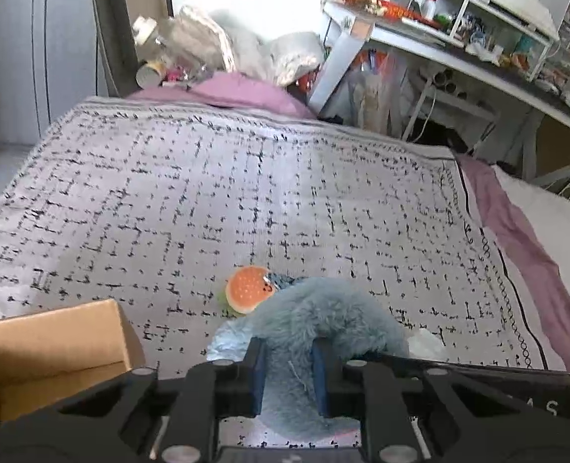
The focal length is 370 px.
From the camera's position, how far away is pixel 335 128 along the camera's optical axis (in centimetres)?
70.7

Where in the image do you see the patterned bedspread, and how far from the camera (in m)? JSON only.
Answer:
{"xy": [244, 185], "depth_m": 0.534}

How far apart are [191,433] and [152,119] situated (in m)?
0.622

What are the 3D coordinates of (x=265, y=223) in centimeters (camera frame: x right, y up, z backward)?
(-2.6, 1.0, -48.3)

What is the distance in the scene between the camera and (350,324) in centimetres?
15.7

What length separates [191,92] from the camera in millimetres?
729

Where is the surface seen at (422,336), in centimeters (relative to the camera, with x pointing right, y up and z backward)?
(14.1, -10.6, -35.1)

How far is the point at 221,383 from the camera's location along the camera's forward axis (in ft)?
0.308

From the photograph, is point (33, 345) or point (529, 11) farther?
point (529, 11)

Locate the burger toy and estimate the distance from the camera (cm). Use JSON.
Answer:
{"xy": [247, 289], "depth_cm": 35.9}

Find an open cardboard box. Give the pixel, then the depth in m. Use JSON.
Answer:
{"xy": [35, 359], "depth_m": 0.242}

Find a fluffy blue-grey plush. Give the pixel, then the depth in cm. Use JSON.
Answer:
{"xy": [319, 315], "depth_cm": 15.5}

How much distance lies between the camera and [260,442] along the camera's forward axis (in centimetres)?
27.8

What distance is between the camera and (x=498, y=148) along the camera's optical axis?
1.261 m

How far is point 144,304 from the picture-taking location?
1.161ft

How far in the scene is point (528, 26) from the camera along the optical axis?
76.9 centimetres

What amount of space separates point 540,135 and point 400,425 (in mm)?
1562

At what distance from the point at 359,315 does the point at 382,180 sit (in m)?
0.494

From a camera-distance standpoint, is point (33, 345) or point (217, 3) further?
point (217, 3)

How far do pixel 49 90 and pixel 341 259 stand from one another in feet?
4.128

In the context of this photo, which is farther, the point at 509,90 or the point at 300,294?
the point at 509,90

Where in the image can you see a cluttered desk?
[468,40]
